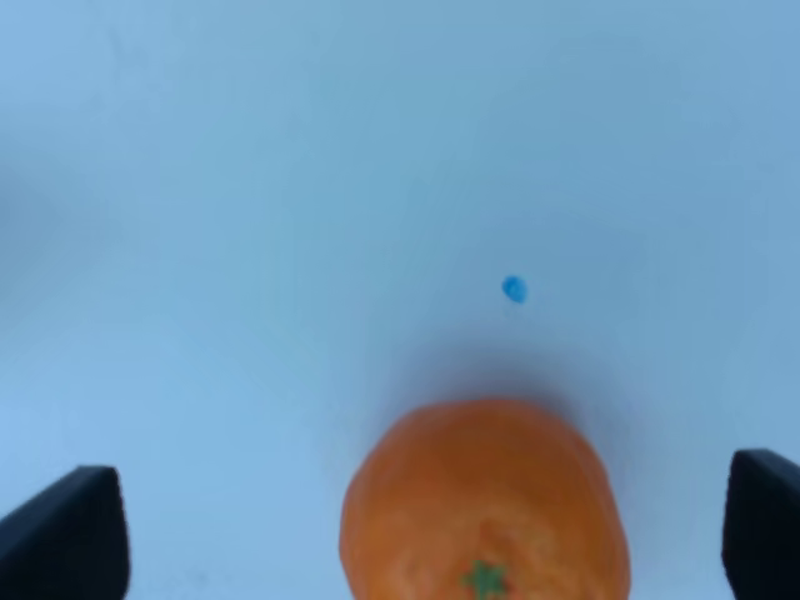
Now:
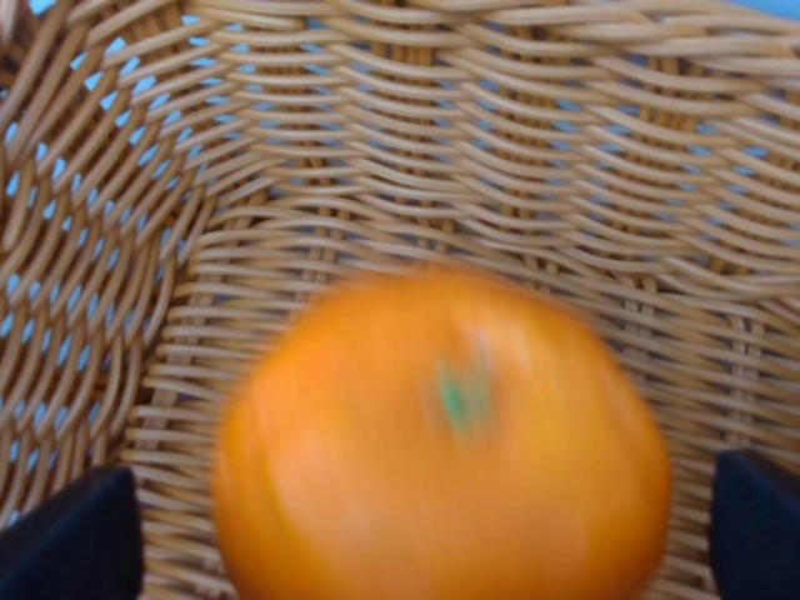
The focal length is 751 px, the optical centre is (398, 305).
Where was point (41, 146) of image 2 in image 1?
out of view
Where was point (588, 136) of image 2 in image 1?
out of view
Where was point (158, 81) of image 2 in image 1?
out of view
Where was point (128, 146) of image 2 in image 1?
out of view
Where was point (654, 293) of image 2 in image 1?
out of view
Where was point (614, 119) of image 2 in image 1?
out of view
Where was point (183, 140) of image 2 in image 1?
out of view
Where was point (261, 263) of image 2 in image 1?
out of view
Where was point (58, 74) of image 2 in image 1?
out of view
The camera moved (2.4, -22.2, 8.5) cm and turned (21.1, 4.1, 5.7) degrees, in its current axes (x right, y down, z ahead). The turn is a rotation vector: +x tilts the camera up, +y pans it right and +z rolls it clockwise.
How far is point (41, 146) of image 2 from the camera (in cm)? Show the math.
Same point in image 1: out of view, so can't triangulate
Estimated depth: about 14.0 cm
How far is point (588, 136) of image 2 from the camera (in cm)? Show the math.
Same point in image 1: out of view, so can't triangulate
Estimated depth: about 14.8 cm
